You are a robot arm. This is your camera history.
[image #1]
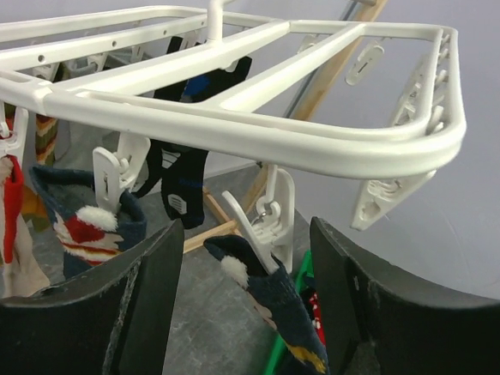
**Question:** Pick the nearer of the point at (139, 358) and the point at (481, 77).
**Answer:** the point at (139, 358)

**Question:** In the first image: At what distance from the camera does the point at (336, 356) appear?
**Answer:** 10.5 centimeters

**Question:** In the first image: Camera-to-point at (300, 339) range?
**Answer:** 19.5 centimeters

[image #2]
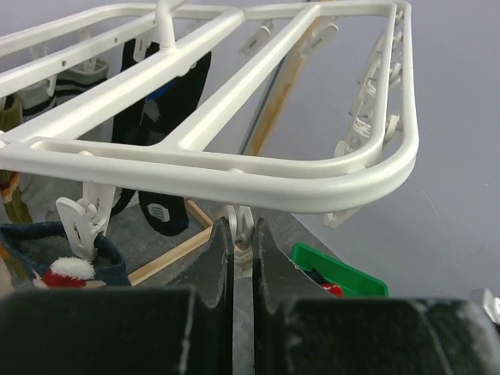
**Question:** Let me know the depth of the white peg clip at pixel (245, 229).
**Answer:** 12.6 centimeters

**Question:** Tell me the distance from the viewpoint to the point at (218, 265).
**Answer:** 9.2 centimeters

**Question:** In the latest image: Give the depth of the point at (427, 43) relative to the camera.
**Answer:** 64.7 centimeters

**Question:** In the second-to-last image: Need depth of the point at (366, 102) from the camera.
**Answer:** 80.2 centimeters

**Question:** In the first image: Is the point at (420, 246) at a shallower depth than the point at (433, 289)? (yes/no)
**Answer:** no

